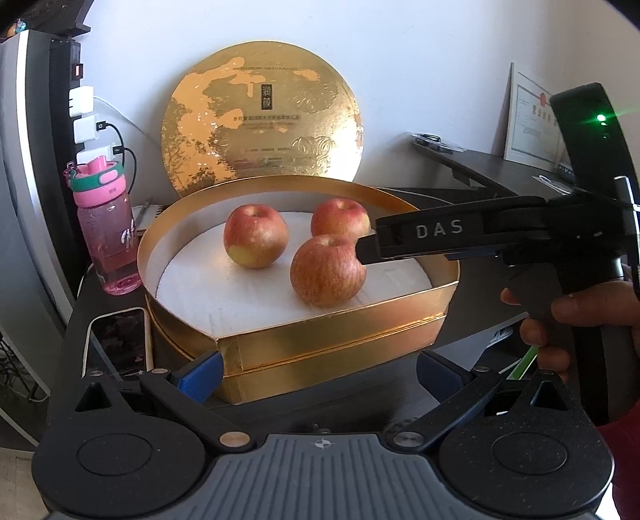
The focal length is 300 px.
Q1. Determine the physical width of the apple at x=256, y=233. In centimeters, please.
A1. 7.8 centimeters

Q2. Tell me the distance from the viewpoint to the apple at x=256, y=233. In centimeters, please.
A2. 32.4 centimeters

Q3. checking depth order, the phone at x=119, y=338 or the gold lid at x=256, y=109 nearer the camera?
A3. the phone

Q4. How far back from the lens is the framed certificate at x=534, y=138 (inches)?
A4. 28.2 inches

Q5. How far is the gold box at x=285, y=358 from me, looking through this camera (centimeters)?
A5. 22.4 centimeters

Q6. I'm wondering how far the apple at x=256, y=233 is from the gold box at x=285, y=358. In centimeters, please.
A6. 15.7 centimeters

